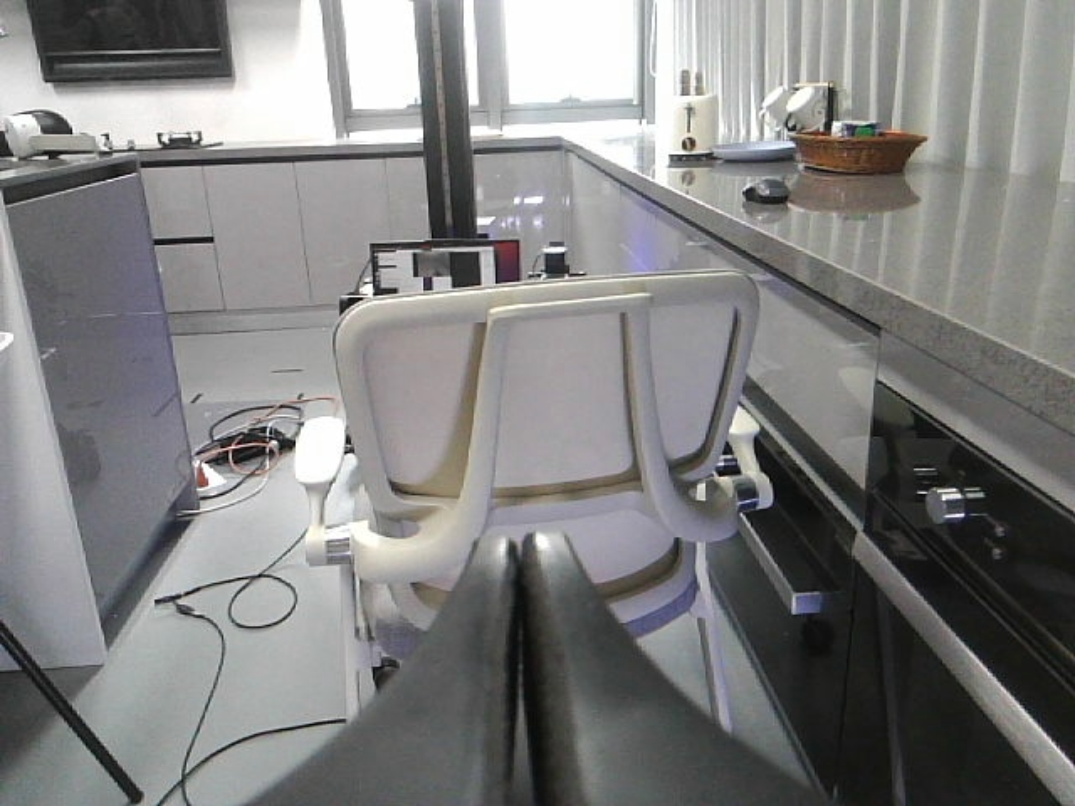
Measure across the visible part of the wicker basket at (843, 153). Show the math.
Physical size ≈ 23.9 cm
Opposite edges: (798, 154), (913, 152)
Apparent size = √((913 − 798)² + (154 − 152)²) = 115 px
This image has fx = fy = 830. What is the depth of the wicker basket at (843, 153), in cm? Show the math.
Distance = focal length × physical size ÷ apparent size = 830 × 23.9 ÷ 115 = 172.5 cm
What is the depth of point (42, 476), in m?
1.524
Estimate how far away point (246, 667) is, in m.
1.613
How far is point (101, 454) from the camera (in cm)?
171.4
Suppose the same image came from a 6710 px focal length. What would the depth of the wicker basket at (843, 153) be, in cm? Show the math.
Distance = focal length × physical size ÷ apparent size = 6710 × 23.9 ÷ 115 = 1394.5 cm
